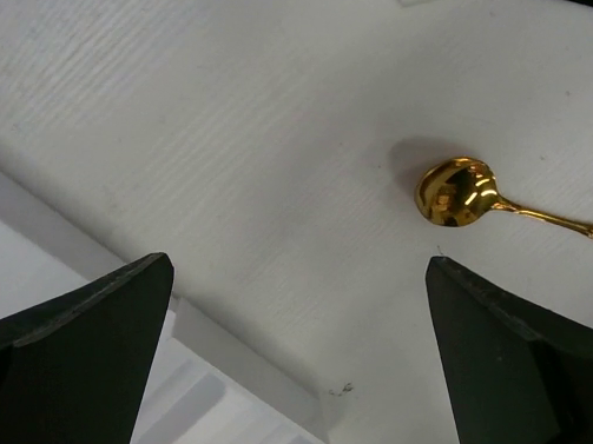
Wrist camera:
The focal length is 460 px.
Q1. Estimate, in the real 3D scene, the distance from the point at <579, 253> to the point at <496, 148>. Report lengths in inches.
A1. 4.0 inches

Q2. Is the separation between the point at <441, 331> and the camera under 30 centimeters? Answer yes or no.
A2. yes

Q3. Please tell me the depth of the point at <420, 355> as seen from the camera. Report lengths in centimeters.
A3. 31.2 centimeters

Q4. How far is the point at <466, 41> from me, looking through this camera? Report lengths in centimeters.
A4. 24.0 centimeters

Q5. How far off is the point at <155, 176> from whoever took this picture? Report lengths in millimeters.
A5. 248 millimeters

